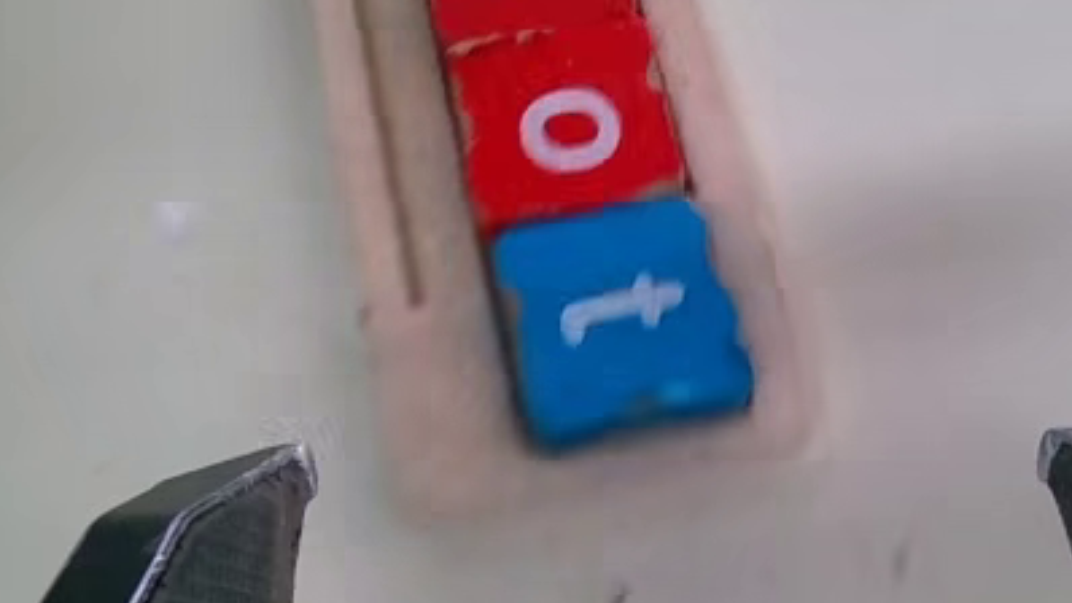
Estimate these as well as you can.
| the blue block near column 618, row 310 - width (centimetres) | 3.1 |
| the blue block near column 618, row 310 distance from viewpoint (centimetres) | 15.1 |
